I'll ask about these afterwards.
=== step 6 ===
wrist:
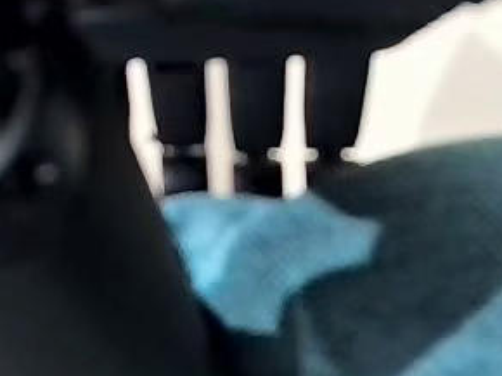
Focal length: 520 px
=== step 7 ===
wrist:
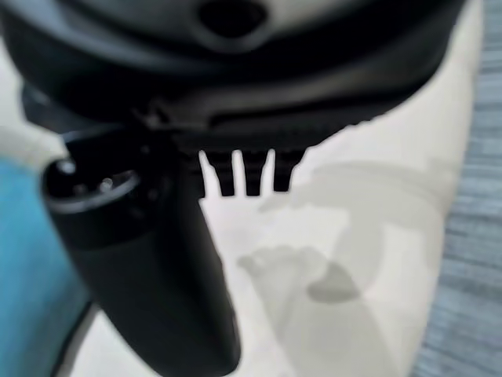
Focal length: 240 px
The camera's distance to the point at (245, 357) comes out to 22.1 centimeters.
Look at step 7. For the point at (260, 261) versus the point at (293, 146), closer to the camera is the point at (293, 146).
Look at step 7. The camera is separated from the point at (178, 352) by 8.2 centimeters.
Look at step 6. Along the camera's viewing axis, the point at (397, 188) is 10.1 centimeters out.
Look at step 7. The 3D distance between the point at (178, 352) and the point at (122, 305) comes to 3.0 centimeters.
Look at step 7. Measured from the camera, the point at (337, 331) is 19.4 centimeters away.
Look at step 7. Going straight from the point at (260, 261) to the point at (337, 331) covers 9.5 centimeters.
